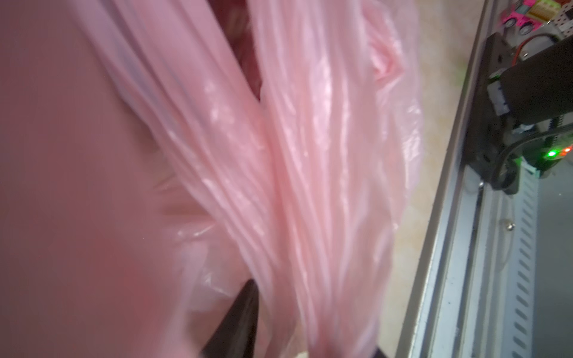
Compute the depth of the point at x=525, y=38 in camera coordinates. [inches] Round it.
It's roughly 12 in from the lens.
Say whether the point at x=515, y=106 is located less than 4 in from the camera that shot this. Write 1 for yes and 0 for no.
0
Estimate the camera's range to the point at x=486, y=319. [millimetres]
It's 163 mm away.
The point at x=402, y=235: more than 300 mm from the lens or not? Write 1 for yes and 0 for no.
0
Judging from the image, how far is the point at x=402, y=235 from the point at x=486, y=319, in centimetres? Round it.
approx 10 cm
